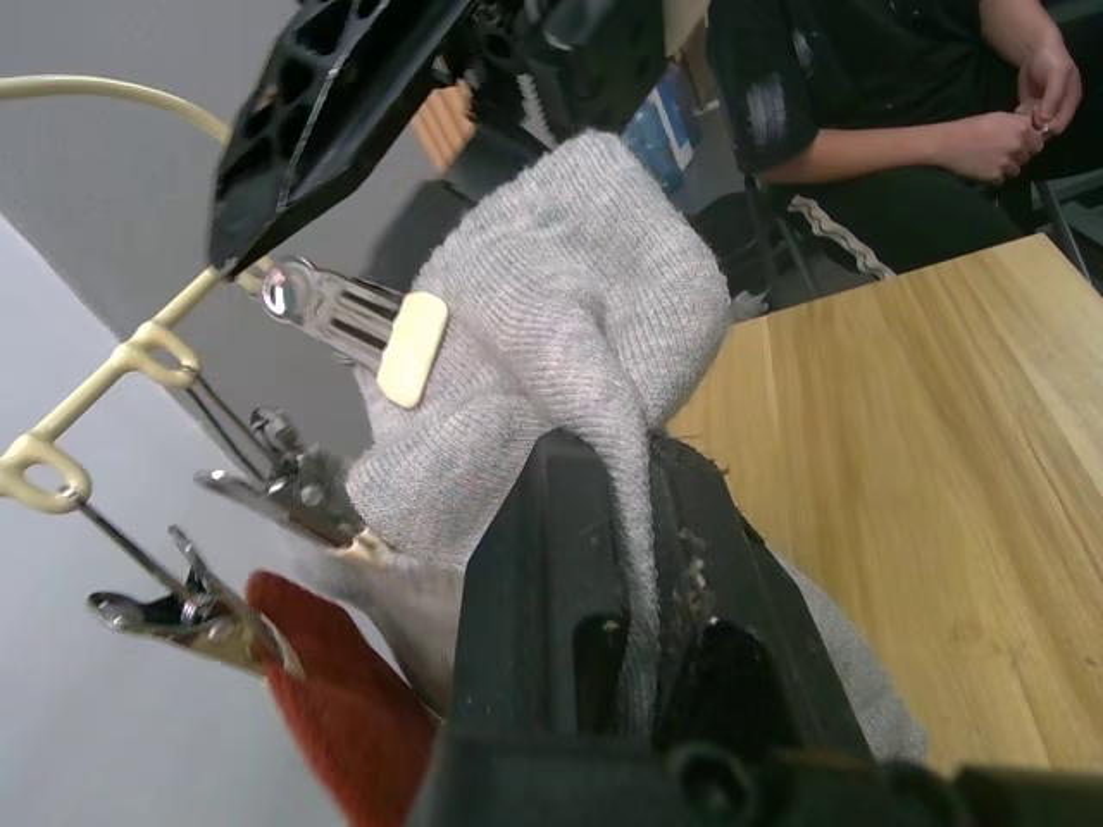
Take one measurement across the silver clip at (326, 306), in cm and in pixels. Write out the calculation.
Physical size: about 1.3 cm
Edge pixels: (315, 337), (338, 274)
Apparent size = sqrt((338 - 315)^2 + (337 - 274)^2) = 67 px
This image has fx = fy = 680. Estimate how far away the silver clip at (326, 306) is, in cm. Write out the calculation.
Distance = focal length * physical size / apparent size = 680 * 1.3 / 67 = 13.2 cm
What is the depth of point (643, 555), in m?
0.075
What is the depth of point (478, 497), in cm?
10.4
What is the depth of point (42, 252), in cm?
72.4
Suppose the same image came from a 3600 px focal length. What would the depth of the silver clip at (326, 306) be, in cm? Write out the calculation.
Distance = focal length * physical size / apparent size = 3600 * 1.3 / 67 = 69.9 cm
